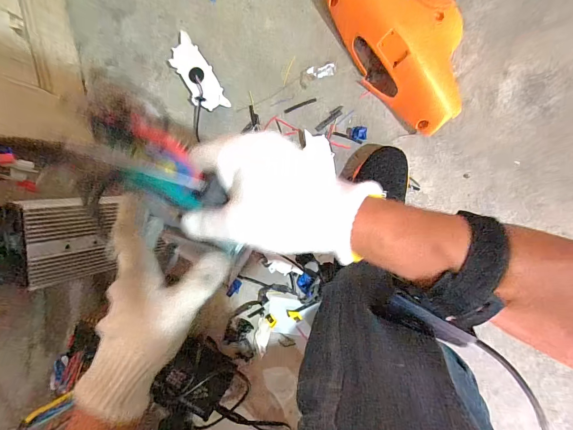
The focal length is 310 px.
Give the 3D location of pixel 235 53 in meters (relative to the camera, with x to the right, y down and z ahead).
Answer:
(-0.096, -0.302, 0.588)

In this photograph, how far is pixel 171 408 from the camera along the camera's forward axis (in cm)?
58.1

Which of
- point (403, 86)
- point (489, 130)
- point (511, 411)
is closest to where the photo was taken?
point (403, 86)

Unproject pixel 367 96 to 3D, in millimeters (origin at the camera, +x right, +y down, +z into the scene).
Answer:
(151, -219, 584)

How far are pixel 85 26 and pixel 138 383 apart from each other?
25.71 inches

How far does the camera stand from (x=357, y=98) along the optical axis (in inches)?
23.01

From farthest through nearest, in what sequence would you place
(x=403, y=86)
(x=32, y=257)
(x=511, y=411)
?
1. (x=511, y=411)
2. (x=403, y=86)
3. (x=32, y=257)

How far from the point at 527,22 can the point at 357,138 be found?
0.34 m

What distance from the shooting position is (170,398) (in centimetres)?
58.8

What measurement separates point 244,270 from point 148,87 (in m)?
0.40

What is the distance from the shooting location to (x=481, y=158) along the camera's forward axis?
58.1 cm

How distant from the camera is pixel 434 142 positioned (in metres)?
0.58

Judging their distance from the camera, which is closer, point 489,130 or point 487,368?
point 489,130

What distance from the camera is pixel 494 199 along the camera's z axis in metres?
0.59

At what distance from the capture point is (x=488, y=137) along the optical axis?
57.7cm

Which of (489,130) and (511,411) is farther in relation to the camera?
(511,411)

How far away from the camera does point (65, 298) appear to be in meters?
0.54

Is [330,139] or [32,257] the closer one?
[32,257]

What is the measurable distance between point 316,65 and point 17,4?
0.48 m

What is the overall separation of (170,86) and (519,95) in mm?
636

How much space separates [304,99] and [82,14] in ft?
1.45

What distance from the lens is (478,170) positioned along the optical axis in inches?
23.05

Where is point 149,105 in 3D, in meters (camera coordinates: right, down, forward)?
(-0.262, -0.211, 0.604)
